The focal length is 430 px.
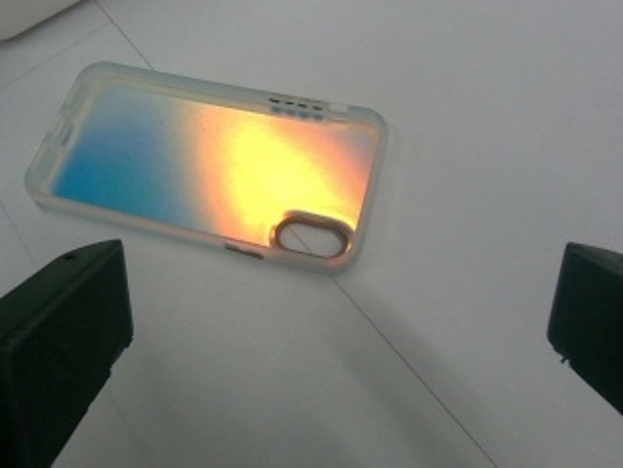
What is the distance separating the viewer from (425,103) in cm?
19.5

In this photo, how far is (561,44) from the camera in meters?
0.20

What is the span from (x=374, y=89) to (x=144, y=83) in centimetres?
11.0

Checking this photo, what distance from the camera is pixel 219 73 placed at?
205mm

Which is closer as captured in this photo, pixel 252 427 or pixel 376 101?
pixel 252 427

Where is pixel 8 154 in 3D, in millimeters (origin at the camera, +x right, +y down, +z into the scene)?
(-142, -37, 194)

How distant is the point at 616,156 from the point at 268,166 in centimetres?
14.6

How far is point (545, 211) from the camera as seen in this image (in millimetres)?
174

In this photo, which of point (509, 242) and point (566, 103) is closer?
point (509, 242)

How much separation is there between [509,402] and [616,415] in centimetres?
3.4

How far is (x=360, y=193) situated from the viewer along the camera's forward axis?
0.18 m

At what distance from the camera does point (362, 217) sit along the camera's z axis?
17.6 cm

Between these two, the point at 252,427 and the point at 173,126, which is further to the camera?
the point at 173,126

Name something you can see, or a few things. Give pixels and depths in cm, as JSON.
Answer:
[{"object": "phone case", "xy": [209, 160], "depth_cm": 18.8}]

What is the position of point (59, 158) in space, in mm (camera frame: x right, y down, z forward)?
(-114, -34, 188)

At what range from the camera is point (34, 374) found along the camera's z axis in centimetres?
6.0

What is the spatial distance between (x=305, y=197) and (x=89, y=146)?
0.10 metres

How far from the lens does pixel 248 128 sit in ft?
0.63
